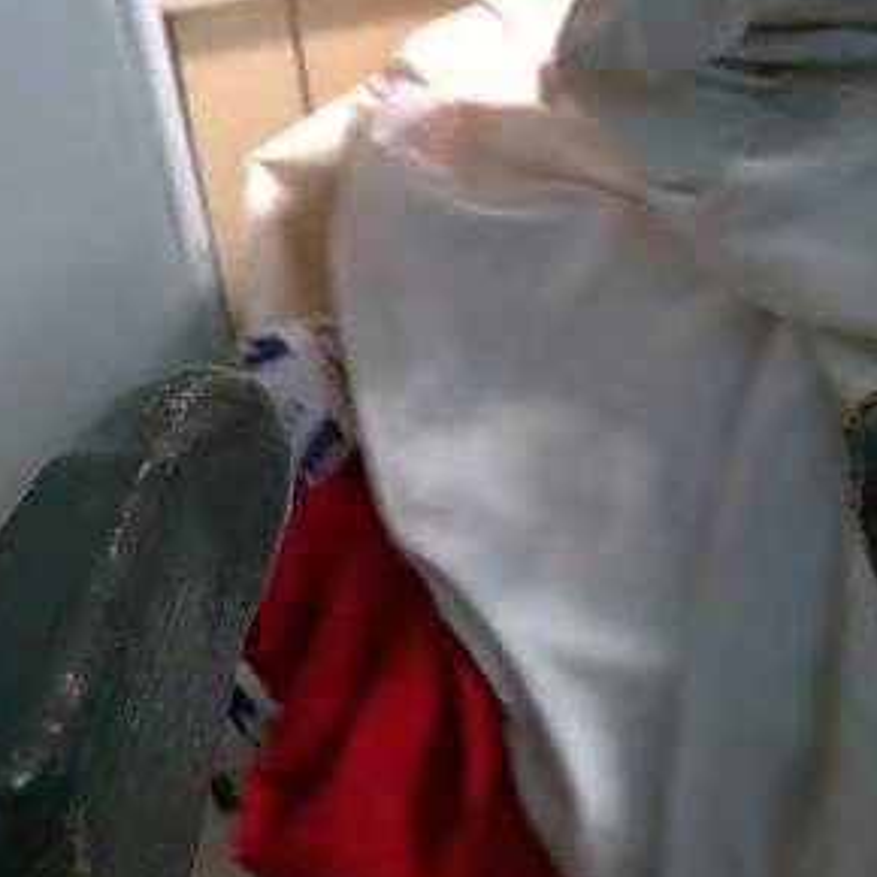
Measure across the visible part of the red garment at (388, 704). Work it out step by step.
True span ≈ 5.4 cm
Edges: (257, 750), (480, 672)
Span in pixels = √((480 - 257)² + (750 - 672)²) = 236 px
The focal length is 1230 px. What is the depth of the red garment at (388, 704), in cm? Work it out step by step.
Depth = focal length · true span / span in pixels = 1230 · 5.4 / 236 = 28.1 cm
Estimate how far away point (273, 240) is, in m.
0.38
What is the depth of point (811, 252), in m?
0.26
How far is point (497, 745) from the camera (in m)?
0.26
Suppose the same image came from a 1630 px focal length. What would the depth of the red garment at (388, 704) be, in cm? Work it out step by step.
Depth = focal length · true span / span in pixels = 1630 · 5.4 / 236 = 37.3 cm
